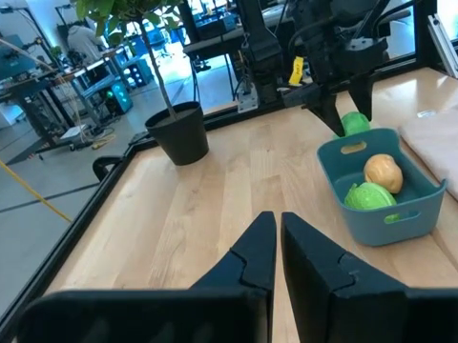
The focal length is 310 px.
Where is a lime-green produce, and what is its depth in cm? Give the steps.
Pixel: (356, 124)
Edge pixels: (342, 126), (366, 119)
Size in the image = sqrt((366 - 342)^2 + (126 - 119)^2) = 25 px
True size: about 3.8 cm
Depth = focal length * true size / size in the image = 310 * 3.8 / 25 = 47.1 cm
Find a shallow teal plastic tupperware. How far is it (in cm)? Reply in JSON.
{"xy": [370, 141], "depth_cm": 41.2}
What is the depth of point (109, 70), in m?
5.00
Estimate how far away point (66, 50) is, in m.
4.59
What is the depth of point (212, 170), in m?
0.58
